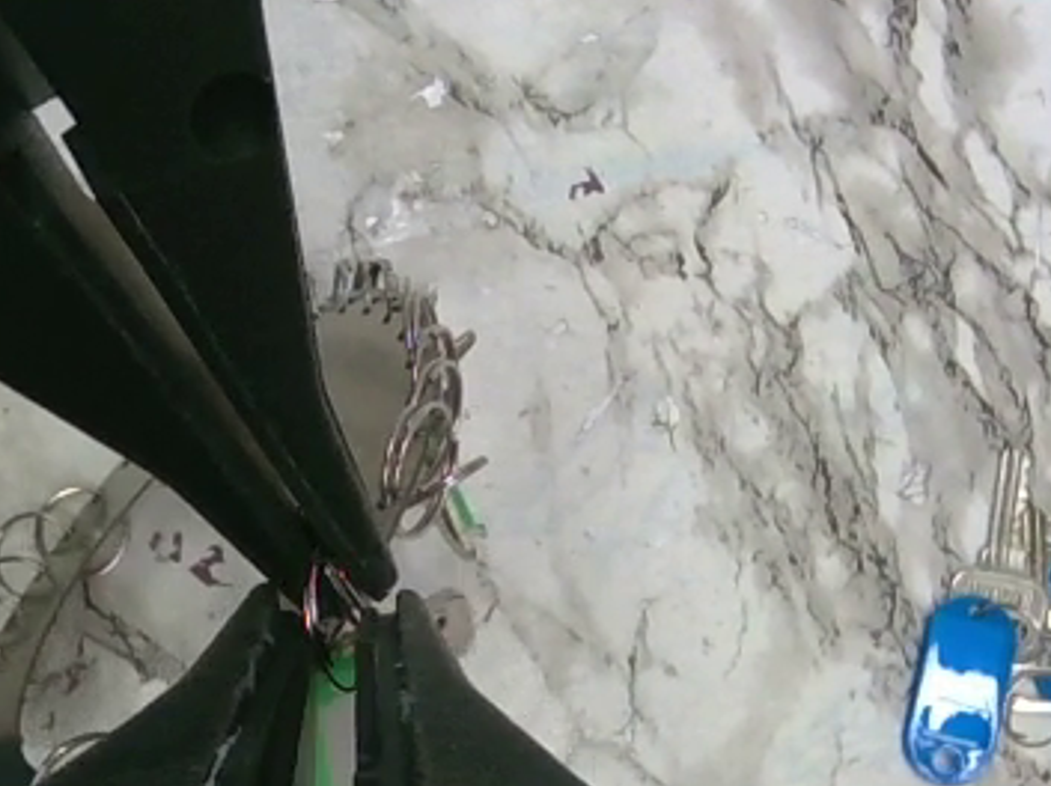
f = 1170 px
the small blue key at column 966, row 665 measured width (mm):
23
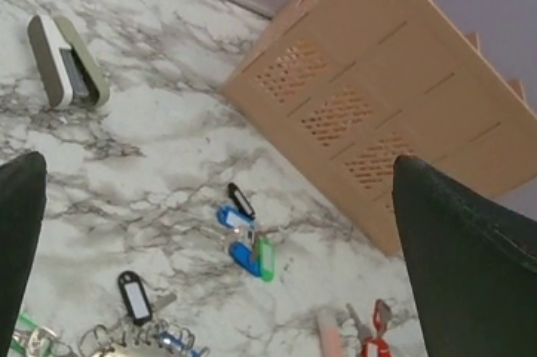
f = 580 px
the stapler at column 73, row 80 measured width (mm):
52
